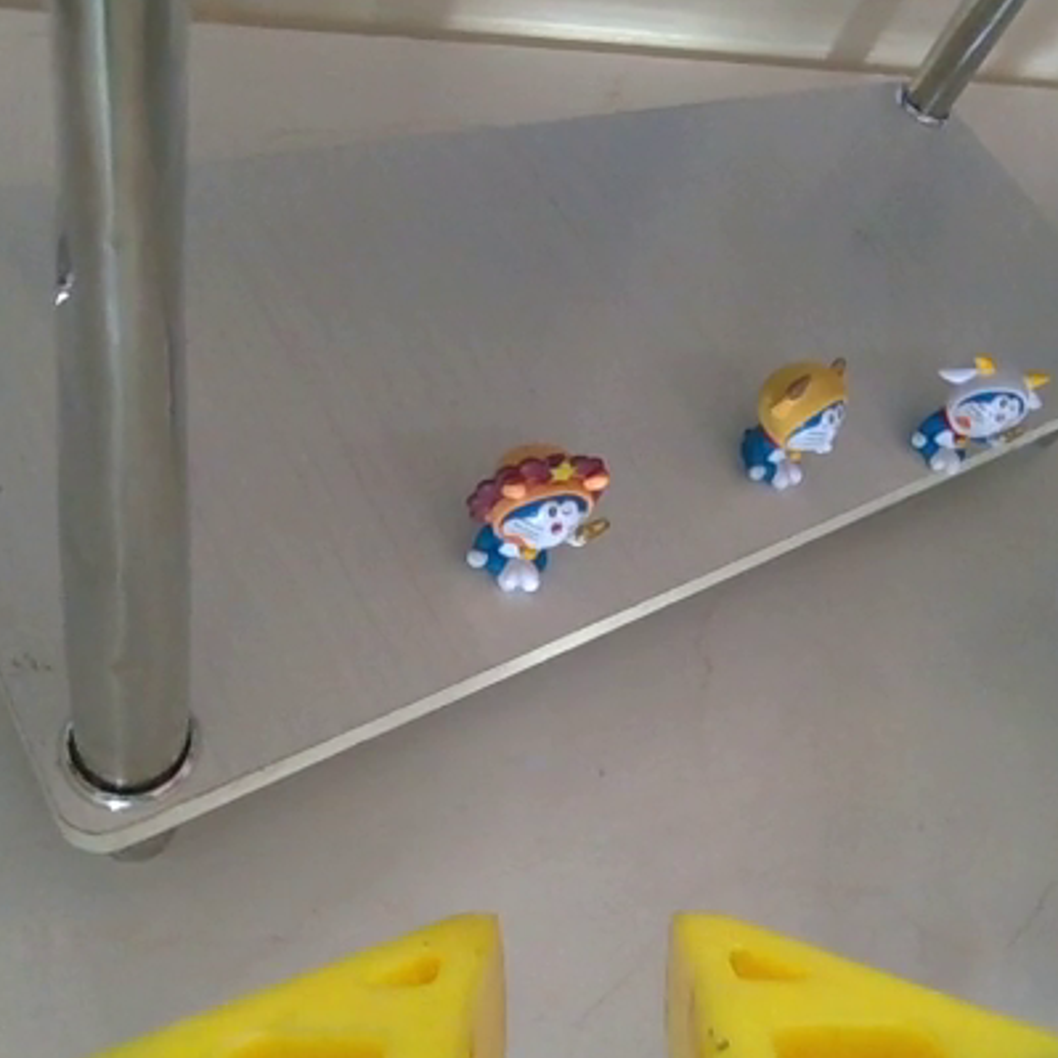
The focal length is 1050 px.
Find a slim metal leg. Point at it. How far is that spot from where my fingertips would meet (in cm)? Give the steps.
Where the fingertips would meet: pixel (586, 967), depth ≈ 9.4 cm
Slim metal leg: pixel (139, 653), depth ≈ 18.3 cm
Ahead = object depth - fingertip depth = 18.3 - 9.4 = 8.9 cm
Right of the fingertips ≈ -7.7 cm
Down from the fingertips ≈ -2.2 cm
Straight-line distance = sqrt(ahead^2 + right^2 + down^2) = sqrt(8.9^2 + (-7.7)^2 + (-2.2)^2) = 12.0 cm
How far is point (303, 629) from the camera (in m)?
0.276
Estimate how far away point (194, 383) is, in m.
0.301
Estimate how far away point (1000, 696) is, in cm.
43.7
